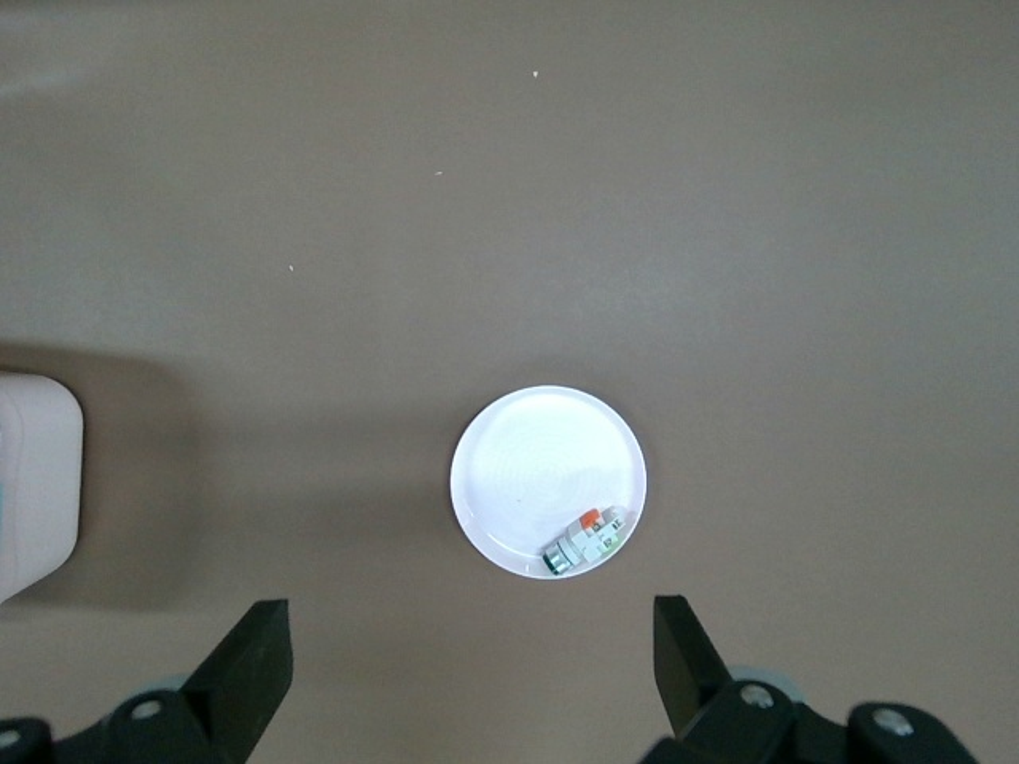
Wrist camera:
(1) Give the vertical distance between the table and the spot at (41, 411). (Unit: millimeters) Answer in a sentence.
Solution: It's 68mm up.
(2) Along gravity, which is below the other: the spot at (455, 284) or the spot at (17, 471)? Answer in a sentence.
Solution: The spot at (455, 284) is lower.
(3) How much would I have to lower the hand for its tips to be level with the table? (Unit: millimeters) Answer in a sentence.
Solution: The tips are 430mm up.
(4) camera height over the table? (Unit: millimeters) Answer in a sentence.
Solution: The camera is at 590mm.
